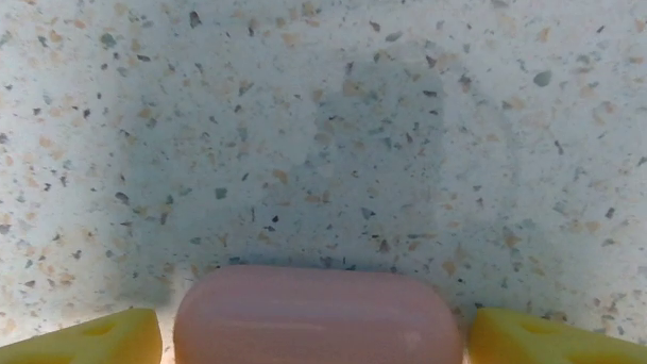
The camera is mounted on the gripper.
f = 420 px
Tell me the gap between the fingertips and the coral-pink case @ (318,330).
1.4 cm
